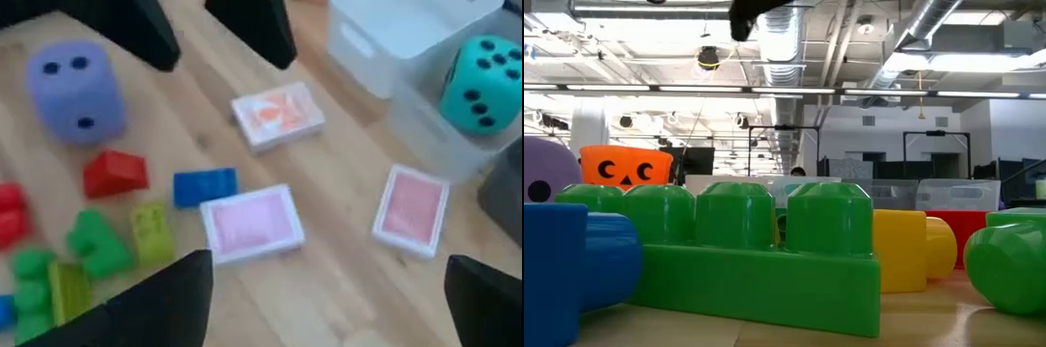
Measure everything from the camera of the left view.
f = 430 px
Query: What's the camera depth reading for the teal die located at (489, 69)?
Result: 46.1 centimetres
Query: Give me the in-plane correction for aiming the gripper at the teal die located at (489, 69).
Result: 20.4 centimetres to the right, 2.1 centimetres up
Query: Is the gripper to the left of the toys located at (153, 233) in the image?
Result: No
